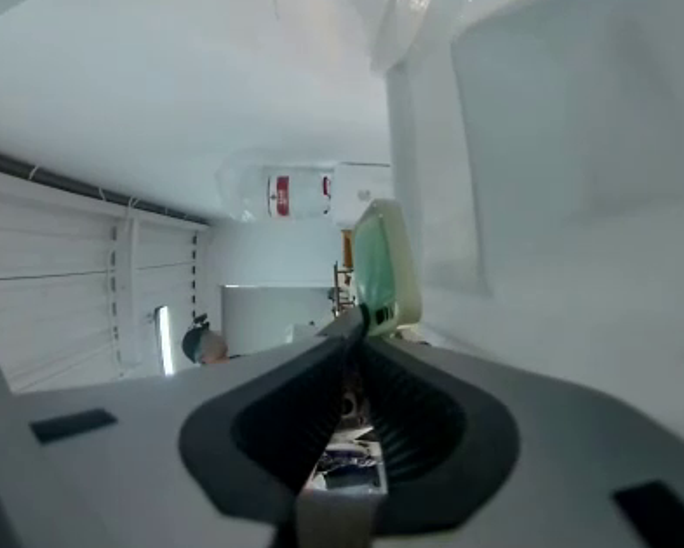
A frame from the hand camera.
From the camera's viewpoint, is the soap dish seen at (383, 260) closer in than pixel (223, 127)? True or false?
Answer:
true
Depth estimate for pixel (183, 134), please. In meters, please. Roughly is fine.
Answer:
roughly 0.80 meters
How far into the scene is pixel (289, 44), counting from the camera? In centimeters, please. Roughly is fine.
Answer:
roughly 37 centimeters
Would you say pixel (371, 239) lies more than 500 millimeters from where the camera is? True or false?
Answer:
false
